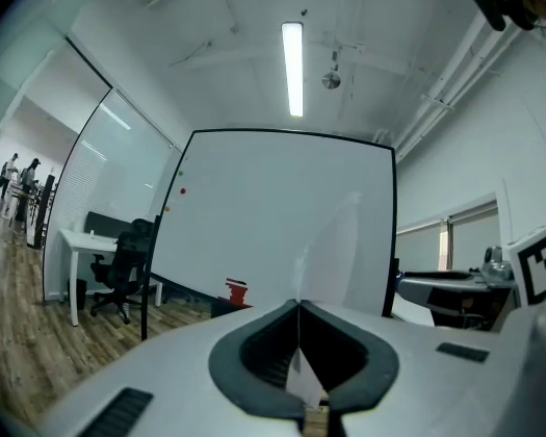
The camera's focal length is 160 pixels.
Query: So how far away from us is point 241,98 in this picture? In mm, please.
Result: 2498 mm.
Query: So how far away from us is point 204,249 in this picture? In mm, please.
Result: 723 mm.
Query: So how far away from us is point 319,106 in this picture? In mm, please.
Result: 2325 mm.
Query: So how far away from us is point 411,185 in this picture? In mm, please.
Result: 1908 mm.
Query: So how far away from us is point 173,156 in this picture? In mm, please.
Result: 2357 mm.
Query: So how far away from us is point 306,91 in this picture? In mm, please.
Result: 2110 mm.
